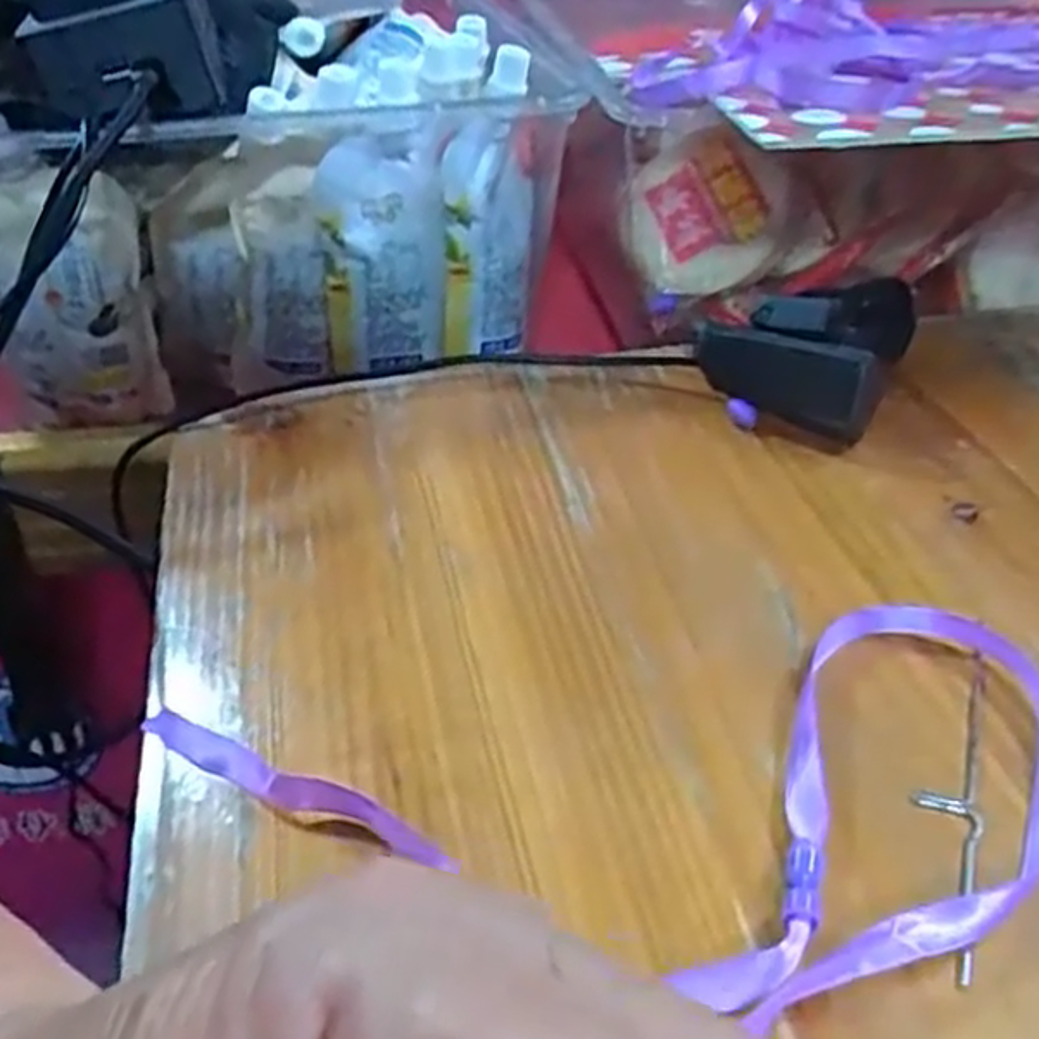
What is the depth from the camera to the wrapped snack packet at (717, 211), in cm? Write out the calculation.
Edges: (707, 126), (706, 296)
Real size parallel to the image plane ≈ 8.1 cm
Size in the image = √((707 − 706)² + (296 − 126)²) = 170 px
Focal length ≈ 1070 px
Distance = focal length × real size / size in the image = 1070 × 8.1 / 170 = 51.0 cm
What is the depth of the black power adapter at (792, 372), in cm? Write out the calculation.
Edges: (694, 347), (907, 347)
Real size parallel to the image plane ≈ 8.3 cm
Size in the image = 907 − 694 = 213 px
Distance = focal length × real size / size in the image = 1070 × 8.3 / 213 = 41.7 cm
